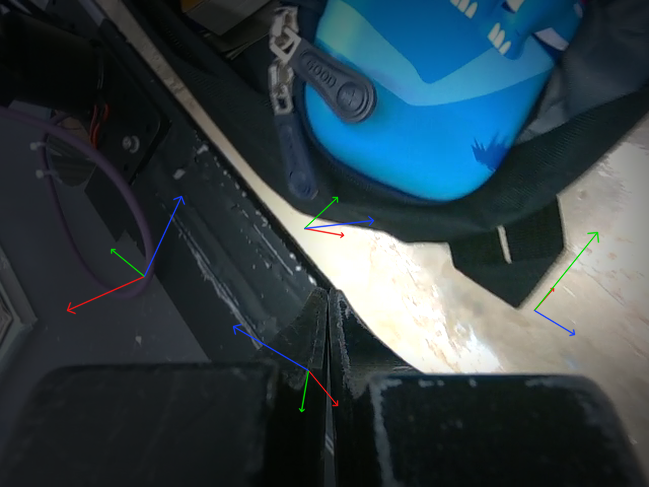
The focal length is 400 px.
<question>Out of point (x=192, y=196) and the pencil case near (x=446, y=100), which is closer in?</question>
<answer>The pencil case near (x=446, y=100).</answer>
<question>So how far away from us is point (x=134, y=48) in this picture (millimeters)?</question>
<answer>~329 millimetres.</answer>
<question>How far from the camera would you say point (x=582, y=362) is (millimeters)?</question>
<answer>~187 millimetres.</answer>
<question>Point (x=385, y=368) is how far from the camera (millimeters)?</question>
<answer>~77 millimetres.</answer>
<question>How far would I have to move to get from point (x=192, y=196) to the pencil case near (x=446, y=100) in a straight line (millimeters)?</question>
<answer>~220 millimetres.</answer>
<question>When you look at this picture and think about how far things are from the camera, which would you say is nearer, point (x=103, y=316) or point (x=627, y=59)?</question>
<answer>Point (x=627, y=59).</answer>
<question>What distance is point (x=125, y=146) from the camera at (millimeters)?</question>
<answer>~316 millimetres.</answer>
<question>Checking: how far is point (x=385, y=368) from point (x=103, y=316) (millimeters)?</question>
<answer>~360 millimetres.</answer>
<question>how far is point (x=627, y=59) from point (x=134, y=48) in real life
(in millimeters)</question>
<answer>~345 millimetres.</answer>
